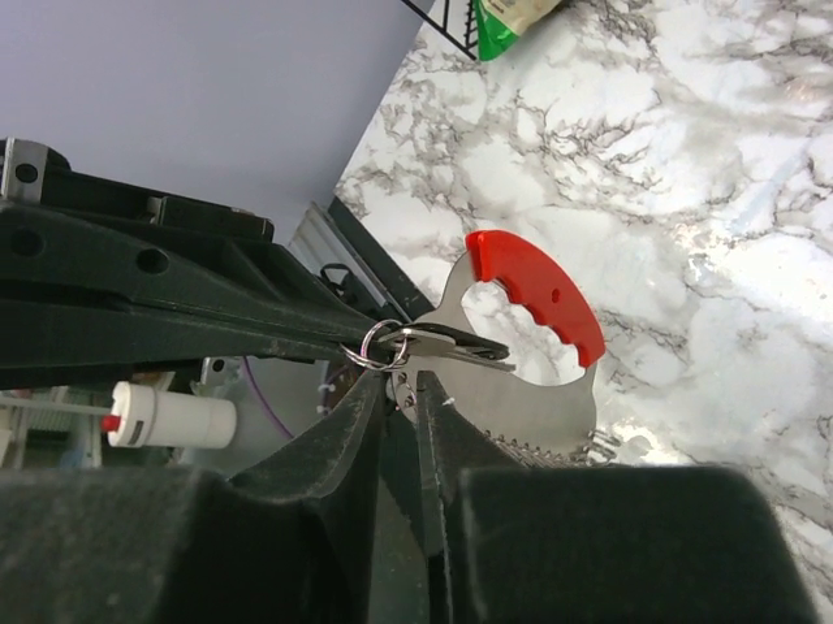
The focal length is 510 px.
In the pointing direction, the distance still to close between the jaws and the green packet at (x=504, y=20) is 17 inches.
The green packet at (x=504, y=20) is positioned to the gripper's right.
